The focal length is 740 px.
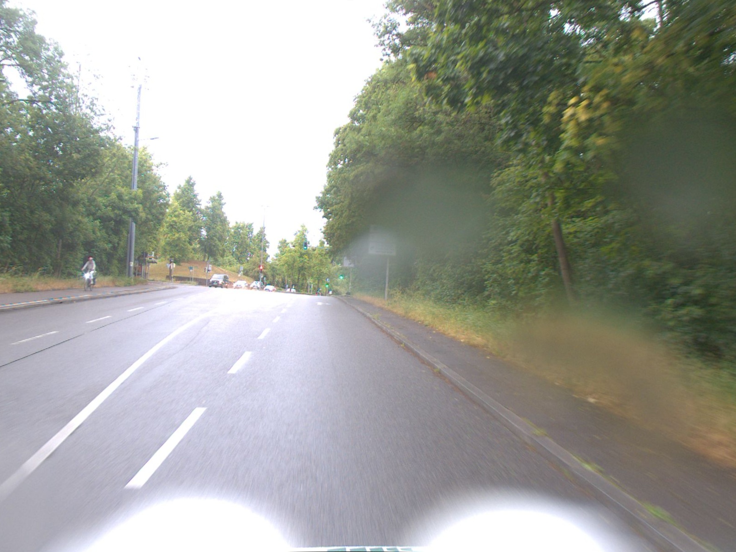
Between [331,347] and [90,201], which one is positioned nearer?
[331,347]

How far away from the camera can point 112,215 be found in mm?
54556

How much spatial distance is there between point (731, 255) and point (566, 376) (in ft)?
8.76

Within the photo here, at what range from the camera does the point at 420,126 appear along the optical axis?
2604 cm

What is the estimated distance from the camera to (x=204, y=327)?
62.2ft

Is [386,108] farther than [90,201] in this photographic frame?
No

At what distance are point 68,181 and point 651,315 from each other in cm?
3647

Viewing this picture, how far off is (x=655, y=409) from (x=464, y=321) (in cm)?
989

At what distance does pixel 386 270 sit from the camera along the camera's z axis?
5354cm

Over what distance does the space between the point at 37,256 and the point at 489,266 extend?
3177 cm

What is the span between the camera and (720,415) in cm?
672

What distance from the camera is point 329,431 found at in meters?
7.32

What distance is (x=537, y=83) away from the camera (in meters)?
10.0

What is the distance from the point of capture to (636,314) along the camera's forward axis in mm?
11551

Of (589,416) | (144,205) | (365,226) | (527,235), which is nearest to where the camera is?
(589,416)

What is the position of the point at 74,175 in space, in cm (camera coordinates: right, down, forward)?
(-1634, -537, 4094)

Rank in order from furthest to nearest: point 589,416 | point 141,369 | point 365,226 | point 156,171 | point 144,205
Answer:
point 156,171
point 144,205
point 365,226
point 141,369
point 589,416

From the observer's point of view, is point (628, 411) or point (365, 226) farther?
point (365, 226)

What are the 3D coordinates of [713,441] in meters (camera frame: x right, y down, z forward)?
(2.97, 1.36, 6.50)

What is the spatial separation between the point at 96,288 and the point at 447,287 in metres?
24.5

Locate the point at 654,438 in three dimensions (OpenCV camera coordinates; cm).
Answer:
(255, 138, 671)

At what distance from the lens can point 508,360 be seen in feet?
40.9

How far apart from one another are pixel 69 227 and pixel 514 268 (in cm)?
3041
